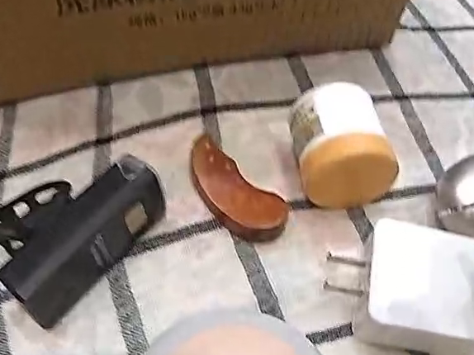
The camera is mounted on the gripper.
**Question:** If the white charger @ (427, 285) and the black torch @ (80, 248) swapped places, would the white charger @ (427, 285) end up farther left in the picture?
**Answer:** yes

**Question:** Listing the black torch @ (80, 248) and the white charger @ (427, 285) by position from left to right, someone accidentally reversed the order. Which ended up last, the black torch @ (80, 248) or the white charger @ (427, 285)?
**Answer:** the black torch

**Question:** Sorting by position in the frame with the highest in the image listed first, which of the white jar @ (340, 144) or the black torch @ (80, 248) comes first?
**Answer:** the white jar

